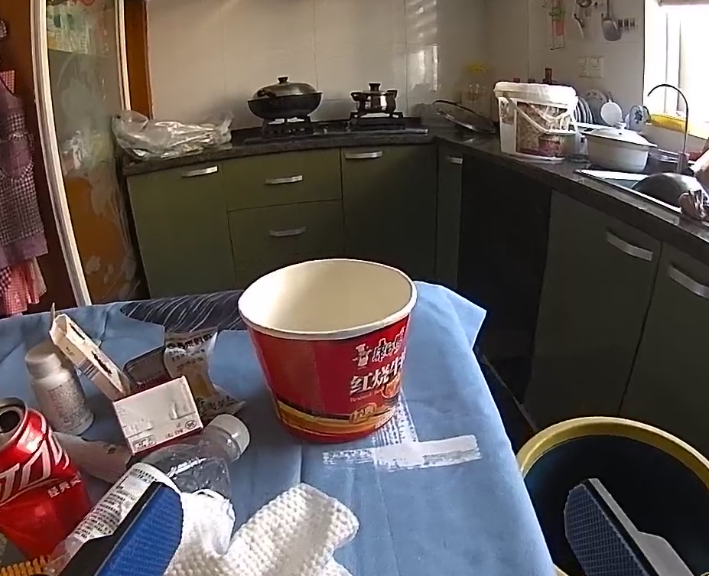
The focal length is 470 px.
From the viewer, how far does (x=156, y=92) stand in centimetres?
208.2

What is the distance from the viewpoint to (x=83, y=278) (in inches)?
51.51

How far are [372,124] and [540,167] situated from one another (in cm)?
107.7

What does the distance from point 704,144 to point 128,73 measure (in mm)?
2210

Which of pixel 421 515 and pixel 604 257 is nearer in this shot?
pixel 421 515

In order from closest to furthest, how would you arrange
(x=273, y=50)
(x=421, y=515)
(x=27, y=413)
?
(x=27, y=413) → (x=421, y=515) → (x=273, y=50)

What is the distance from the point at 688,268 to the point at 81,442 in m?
0.848

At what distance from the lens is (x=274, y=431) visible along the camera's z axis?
369 mm

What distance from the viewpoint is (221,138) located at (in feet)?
6.356

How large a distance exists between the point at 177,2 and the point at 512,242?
6.444 feet

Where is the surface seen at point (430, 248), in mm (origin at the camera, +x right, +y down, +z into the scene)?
(334, -179, 2061)

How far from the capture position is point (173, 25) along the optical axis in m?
1.966

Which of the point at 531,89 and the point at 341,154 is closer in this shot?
the point at 531,89

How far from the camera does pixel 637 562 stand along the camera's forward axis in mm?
67

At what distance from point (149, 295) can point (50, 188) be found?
904 mm

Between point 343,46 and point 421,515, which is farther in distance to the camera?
point 343,46

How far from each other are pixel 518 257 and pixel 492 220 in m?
0.201

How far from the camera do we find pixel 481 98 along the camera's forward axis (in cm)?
225.7

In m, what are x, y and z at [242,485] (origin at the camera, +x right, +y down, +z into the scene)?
(-0.083, 0.141, 0.314)

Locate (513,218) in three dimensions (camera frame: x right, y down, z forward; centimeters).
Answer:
(45.1, -20.9, 129.1)

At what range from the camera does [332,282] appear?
40.3cm

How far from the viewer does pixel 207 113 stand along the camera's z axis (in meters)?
2.155

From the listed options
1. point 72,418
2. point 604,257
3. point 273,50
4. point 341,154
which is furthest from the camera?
point 273,50
